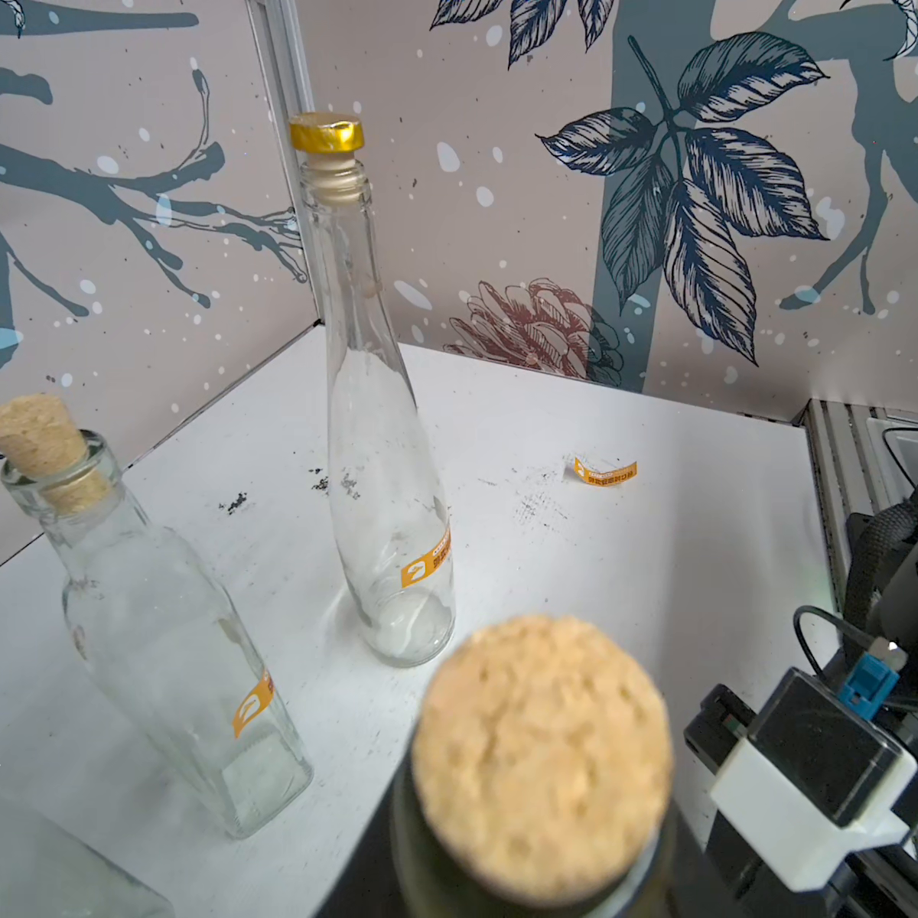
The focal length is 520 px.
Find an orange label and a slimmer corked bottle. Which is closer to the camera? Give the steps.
Orange label: pixel (421, 565), depth ~ 33.2 cm
Slimmer corked bottle: pixel (385, 495), depth ~ 30.1 cm
Compare the depths: 30.1 < 33.2
Answer: slimmer corked bottle
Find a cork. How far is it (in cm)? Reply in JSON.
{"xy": [34, 431], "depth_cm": 16.3}
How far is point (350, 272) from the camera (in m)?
0.240
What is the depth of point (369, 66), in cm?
62.0
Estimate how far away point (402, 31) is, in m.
0.582
